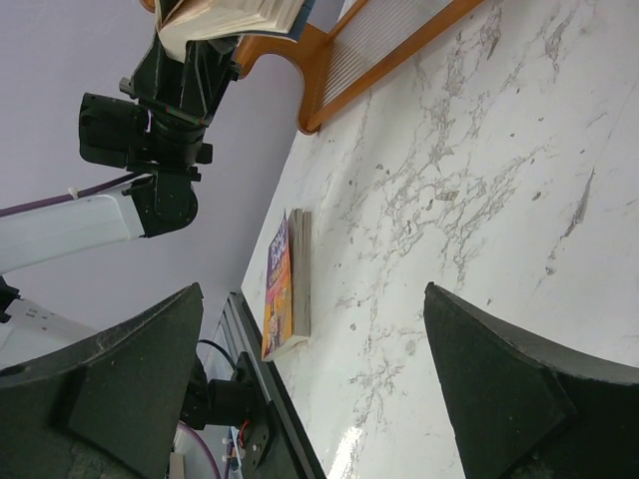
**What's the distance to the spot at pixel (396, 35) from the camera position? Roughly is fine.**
Looking through the camera, the spot at pixel (396, 35) is about 0.47m away.

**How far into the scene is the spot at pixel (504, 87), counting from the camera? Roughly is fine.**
The spot at pixel (504, 87) lies at roughly 0.31m from the camera.

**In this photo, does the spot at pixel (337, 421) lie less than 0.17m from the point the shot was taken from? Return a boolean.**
False

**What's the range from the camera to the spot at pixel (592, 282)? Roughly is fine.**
From the viewpoint of this photo, the spot at pixel (592, 282) is 0.22m away.

